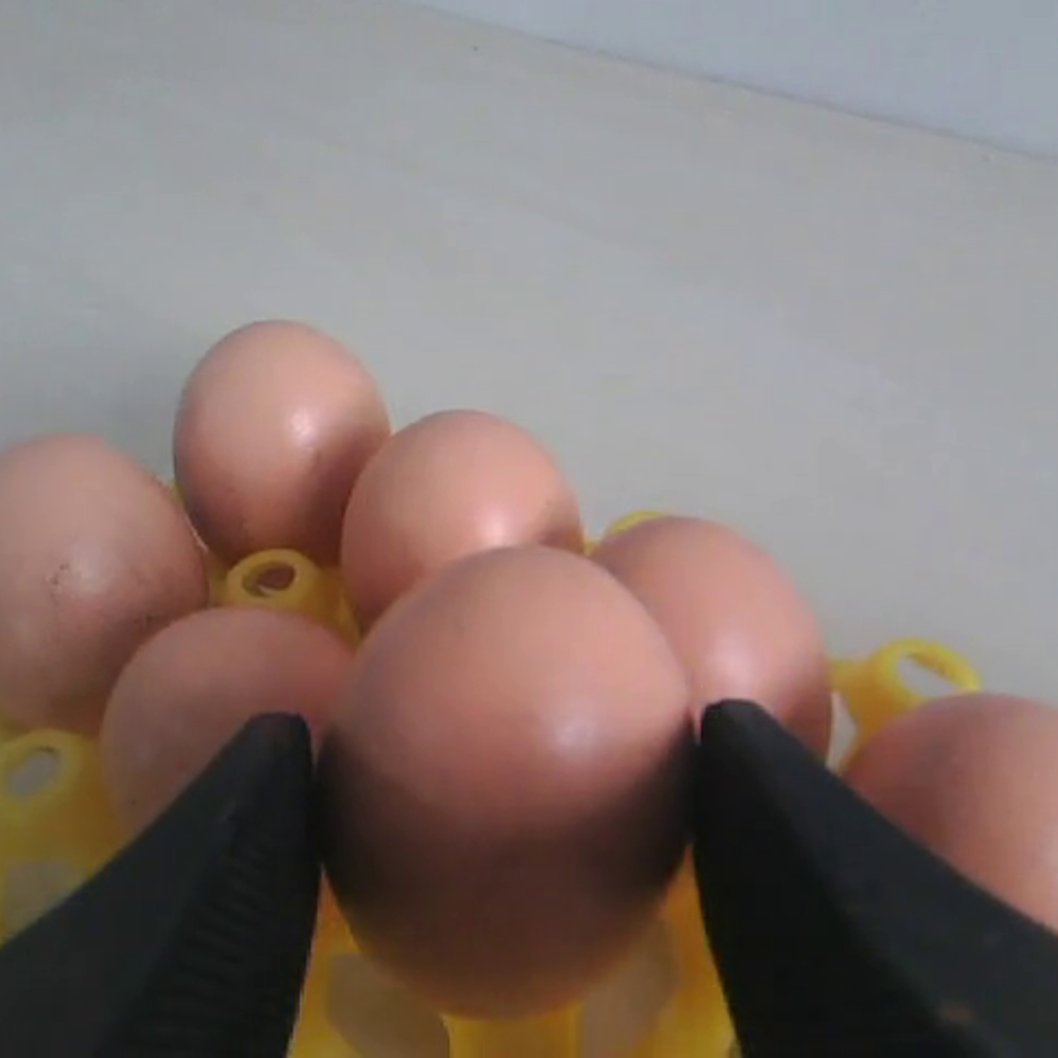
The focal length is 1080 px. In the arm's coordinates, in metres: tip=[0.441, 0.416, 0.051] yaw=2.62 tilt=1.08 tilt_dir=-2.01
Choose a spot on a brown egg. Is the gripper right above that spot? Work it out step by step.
Brown egg: pixel (512, 640)
Spot straight below the gripper: (501, 791)
Gap right in the picture ≈ 0.003 m
Gap up in the picture ≈ 0.005 m
Picture right, in the arm's axes = (cos(yaw), sin(yaw)) = (cos(2.62), sin(2.62)) = (-0.867, 0.498)
Picture up, in the arm's axes = (-sin(yaw), cos(yaw)) = (-0.498, -0.867)
Move = gap right × picture right + gap up × picture up = 0.003 × (-0.867, 0.498) + 0.005 × (-0.498, -0.867) = (-0.005, -0.003) m
Goal = tip + move = (0.441, 0.416) + (-0.005, -0.003) = (0.436, 0.413) m
Distance to move = √((-0.005)² + (-0.003)²) = 0.006 m
Lined up (within 0.02 m)? 0.006 < 0.02, so yes
